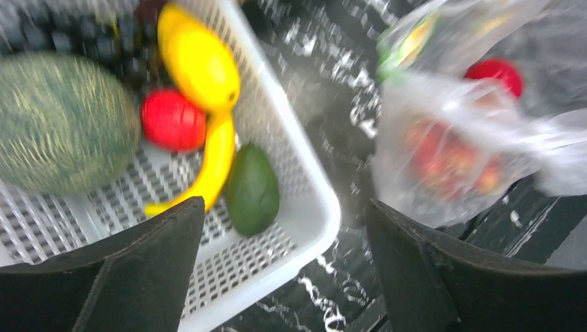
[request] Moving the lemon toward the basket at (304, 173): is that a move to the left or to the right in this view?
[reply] right
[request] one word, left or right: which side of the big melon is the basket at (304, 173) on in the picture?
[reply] right
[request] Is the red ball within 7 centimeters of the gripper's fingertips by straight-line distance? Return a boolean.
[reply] false
